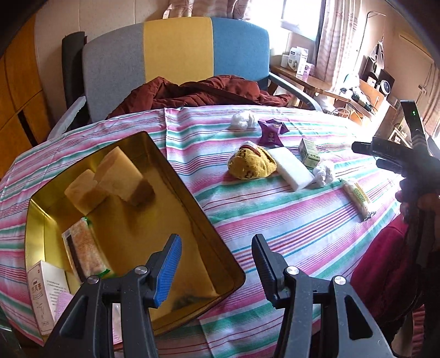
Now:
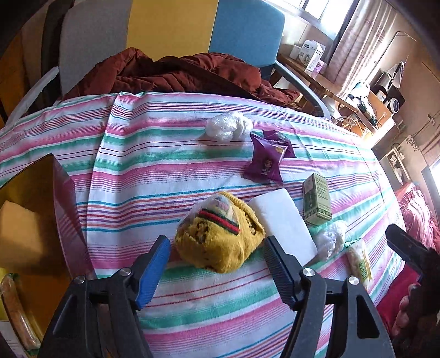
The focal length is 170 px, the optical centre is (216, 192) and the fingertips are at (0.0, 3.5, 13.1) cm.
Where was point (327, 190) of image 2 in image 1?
[314, 146]
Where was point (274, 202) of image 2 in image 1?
[278, 152]
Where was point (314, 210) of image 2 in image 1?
[306, 156]
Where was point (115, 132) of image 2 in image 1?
[172, 129]
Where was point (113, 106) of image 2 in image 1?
[165, 115]
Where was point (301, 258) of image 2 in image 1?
[303, 179]
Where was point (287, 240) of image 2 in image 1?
[291, 169]
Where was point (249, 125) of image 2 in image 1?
[256, 117]
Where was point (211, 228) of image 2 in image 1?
[247, 151]
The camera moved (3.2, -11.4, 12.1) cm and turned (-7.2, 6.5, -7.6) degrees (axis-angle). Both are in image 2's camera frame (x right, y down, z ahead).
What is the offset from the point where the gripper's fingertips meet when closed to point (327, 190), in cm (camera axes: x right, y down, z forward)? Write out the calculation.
Match in image 1: (314, 146)
Lens distortion: too large to triangulate
Estimated depth ≈ 21.2 cm
Right of the camera ≈ 16.6 cm
Down from the camera ≈ -0.3 cm
From the fingertips = (right, down, depth) − fingertips = (16.6, -0.3, 21.2) − (0.0, 3.5, 13.1) = (16.6, -3.8, 8.1) cm
Is that point where the fingertips would close? no
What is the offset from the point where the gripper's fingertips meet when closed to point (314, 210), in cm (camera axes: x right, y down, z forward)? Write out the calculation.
Match in image 1: (306, 156)
Lens distortion: too large to triangulate
Estimated depth ≈ 19.5 cm
Right of the camera ≈ 12.9 cm
Down from the camera ≈ 2.3 cm
From the fingertips = (right, down, depth) − fingertips = (12.9, 2.3, 19.5) − (0.0, 3.5, 13.1) = (12.9, -1.2, 6.4) cm
Is that point where the fingertips would close? no
